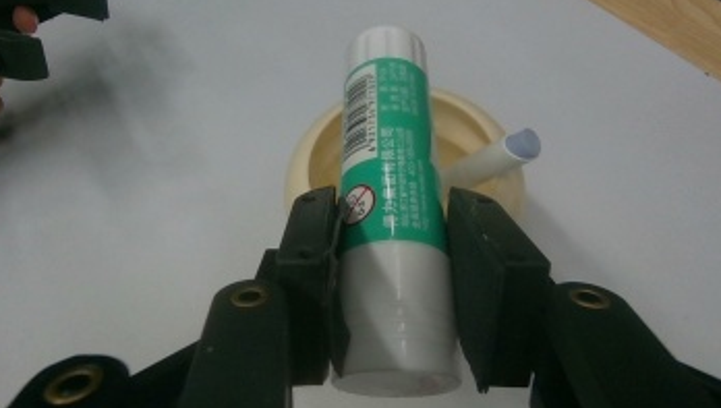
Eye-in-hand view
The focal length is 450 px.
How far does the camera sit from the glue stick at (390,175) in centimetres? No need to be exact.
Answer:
Around 10 cm.
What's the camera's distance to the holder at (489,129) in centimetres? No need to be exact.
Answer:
About 19 cm from the camera.
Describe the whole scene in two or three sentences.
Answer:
Two dark gripper jaws hold a white glue stick with a green label above a pale surface. Behind it is a round cream container with a white pen-like object sticking out to the right. Part of another dark gripper and a bit of a hand show at the upper left, and a wooden surface shows at the upper right.
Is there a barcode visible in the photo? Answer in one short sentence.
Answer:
Yes, there is a barcode on the label.
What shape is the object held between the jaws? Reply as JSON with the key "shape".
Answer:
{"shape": "cylinder"}
